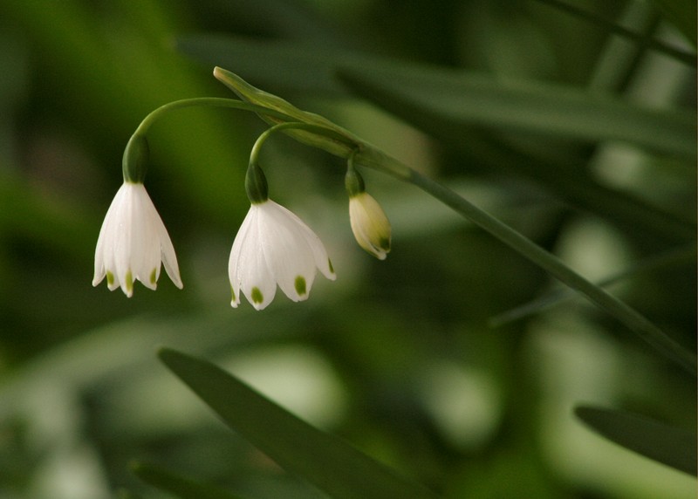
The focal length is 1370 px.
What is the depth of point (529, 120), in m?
0.301
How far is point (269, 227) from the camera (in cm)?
22.3
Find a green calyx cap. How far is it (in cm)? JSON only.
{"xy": [135, 159], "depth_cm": 22.2}
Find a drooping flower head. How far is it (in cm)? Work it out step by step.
Position in the image: (133, 233)
Opposite edges: (129, 296), (134, 135)
Size in the image = √((134 − 129)² + (296 − 135)²) = 161 px
Actual size ≈ 2.6 cm
Depth = focal length × actual size ÷ size in the image = 1370 × 2.6 ÷ 161 = 22.1 cm
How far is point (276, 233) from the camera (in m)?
0.223
